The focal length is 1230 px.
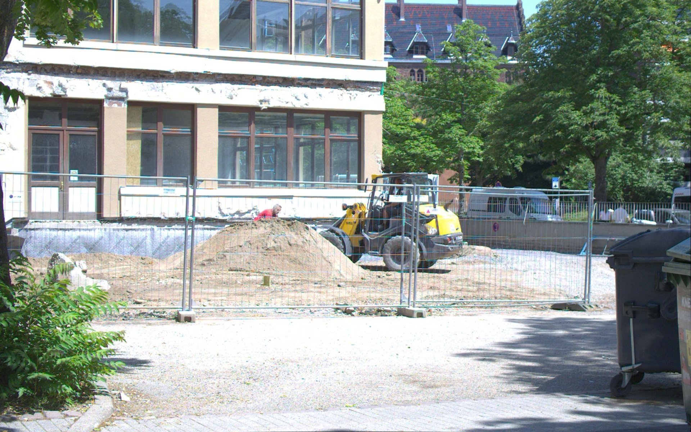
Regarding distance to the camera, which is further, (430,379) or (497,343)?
(497,343)

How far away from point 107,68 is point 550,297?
17.1m

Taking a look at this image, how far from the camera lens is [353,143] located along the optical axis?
132 ft

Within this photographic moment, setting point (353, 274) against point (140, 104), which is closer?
point (353, 274)

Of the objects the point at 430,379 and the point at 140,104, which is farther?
the point at 140,104

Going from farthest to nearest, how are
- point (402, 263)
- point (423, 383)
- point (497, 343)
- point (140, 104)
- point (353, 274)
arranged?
point (140, 104)
point (402, 263)
point (353, 274)
point (497, 343)
point (423, 383)

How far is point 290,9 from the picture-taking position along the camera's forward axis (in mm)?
46162

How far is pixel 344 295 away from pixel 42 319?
1356 centimetres

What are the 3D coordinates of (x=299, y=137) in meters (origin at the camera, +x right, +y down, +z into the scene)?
(-1.39, -2.34, 39.34)

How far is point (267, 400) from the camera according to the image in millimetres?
10221

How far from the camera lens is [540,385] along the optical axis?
11.3m

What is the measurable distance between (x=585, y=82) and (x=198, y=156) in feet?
60.8

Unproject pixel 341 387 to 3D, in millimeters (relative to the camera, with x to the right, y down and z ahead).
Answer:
(-17, 1575, 11115)

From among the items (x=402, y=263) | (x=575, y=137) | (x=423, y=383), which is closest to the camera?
(x=423, y=383)

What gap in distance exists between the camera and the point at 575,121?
157 ft

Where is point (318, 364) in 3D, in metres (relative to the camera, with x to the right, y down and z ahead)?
(-0.26, 1.57, 12.75)

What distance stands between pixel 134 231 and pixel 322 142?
1031 centimetres

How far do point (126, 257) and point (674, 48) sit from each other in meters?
26.7

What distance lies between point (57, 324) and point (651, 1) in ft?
145

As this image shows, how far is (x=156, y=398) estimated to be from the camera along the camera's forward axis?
33.1 feet

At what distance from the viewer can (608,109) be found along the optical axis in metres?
47.2

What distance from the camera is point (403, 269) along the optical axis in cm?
3052

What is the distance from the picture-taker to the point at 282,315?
1855 centimetres
